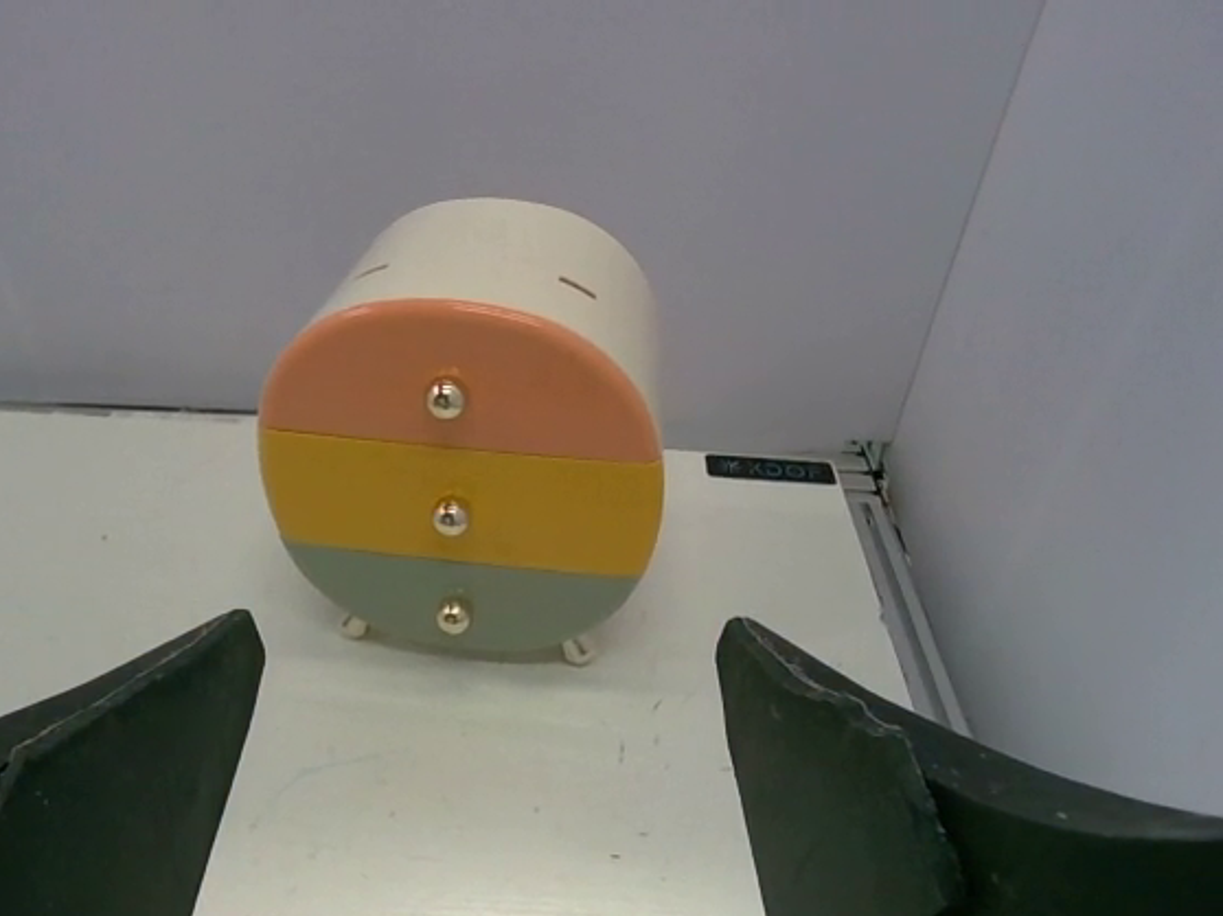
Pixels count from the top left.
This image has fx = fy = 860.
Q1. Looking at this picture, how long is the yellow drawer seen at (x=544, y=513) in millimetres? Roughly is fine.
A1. Estimated 222mm.

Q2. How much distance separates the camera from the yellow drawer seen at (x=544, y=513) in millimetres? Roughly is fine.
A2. The depth is 472mm.

